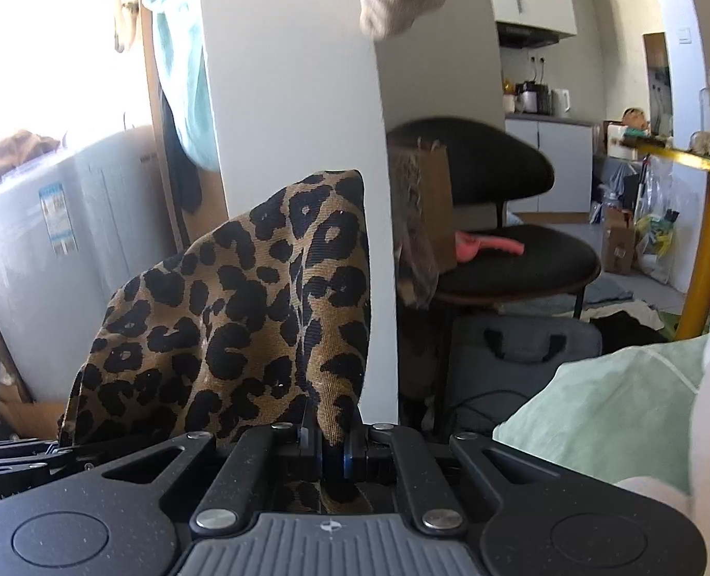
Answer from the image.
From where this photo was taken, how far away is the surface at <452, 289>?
Along the camera's viewing axis, the surface at <452, 289> is 72.5 centimeters out.
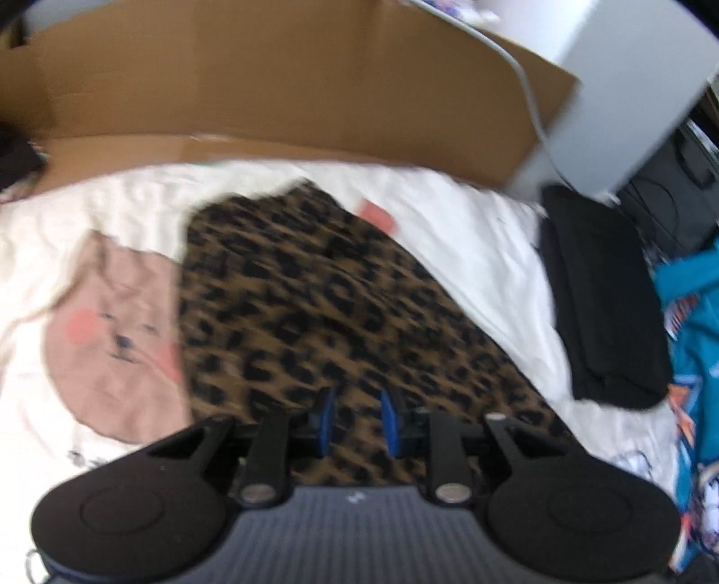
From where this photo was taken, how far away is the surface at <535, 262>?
Along the camera's viewing axis, the surface at <535, 262> is 35.6 centimeters out.
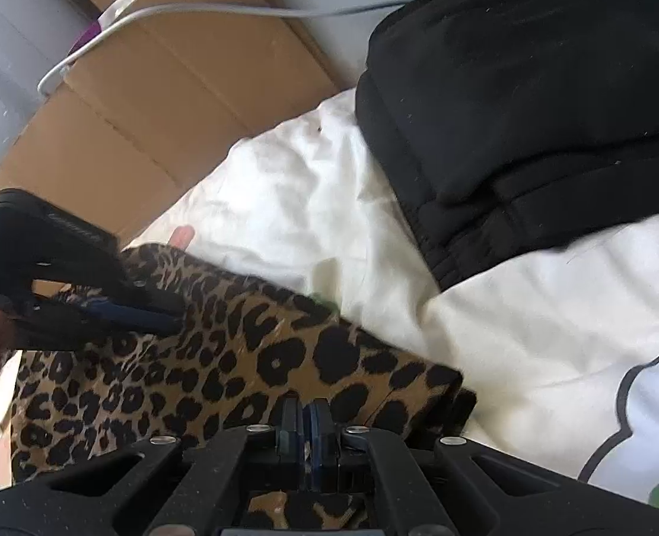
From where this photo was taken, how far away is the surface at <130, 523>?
Along the camera's viewing axis, the surface at <130, 523> is 5.9 centimeters out.
